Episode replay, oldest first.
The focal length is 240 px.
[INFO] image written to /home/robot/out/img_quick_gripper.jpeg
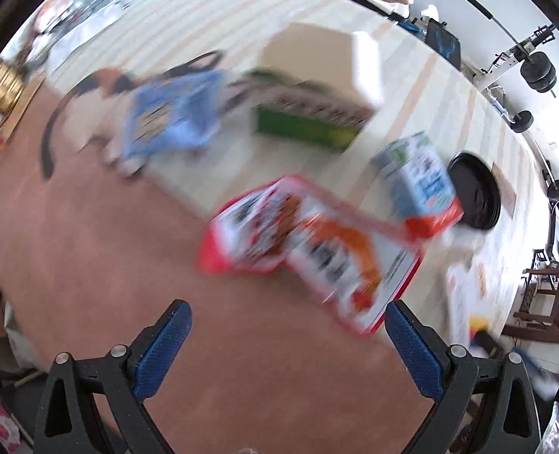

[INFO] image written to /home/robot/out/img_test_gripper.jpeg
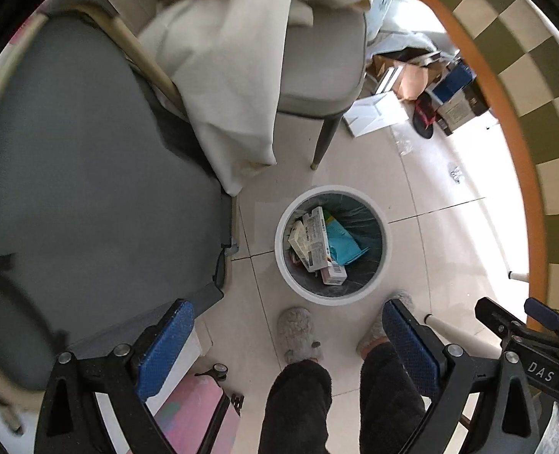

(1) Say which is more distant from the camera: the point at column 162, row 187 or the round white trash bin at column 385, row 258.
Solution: round white trash bin at column 385, row 258
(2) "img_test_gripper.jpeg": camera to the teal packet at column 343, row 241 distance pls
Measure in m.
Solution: 0.55
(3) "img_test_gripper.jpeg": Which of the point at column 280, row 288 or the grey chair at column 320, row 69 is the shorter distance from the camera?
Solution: grey chair at column 320, row 69
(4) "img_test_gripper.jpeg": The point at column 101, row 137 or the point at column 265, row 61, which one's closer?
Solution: point at column 101, row 137
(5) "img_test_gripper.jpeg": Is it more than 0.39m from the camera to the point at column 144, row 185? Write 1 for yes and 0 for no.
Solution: 0
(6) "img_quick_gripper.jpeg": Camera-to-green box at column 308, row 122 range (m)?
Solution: 0.16
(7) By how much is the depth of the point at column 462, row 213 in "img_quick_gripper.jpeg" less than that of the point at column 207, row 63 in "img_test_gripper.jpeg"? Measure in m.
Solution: 0.07
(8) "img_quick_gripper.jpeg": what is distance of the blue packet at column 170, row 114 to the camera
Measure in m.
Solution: 0.17
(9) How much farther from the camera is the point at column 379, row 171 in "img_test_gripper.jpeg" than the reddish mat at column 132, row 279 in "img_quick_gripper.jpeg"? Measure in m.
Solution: 0.56
